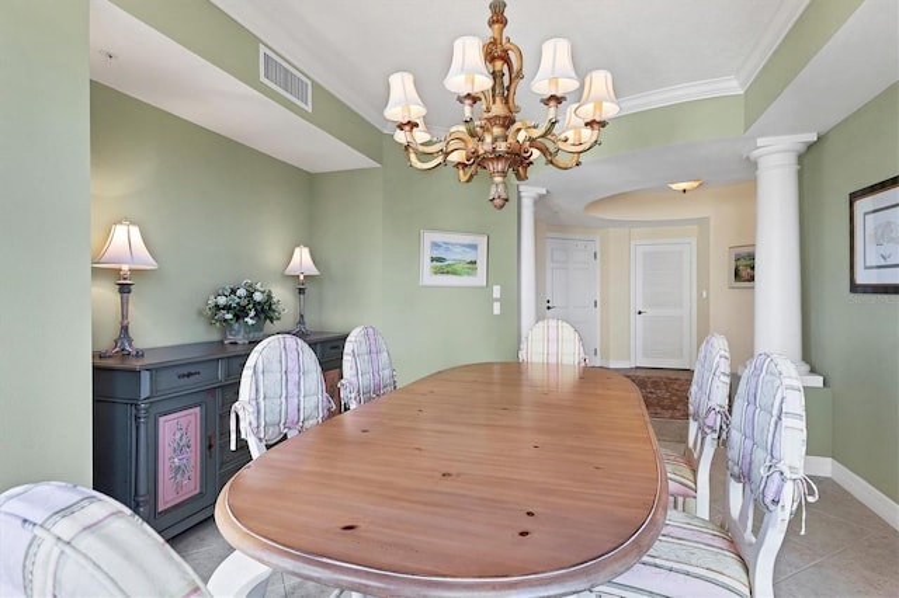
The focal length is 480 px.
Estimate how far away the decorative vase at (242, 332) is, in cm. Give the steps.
Edges: (224, 333), (264, 332)
Physical size ≈ 24.4 cm
Size in pixels = √((264 - 224)² + (333 - 332)²) = 40 px
Distance = focal length × physical size / size in pixels = 480 × 24.4 / 40 = 292.8 cm
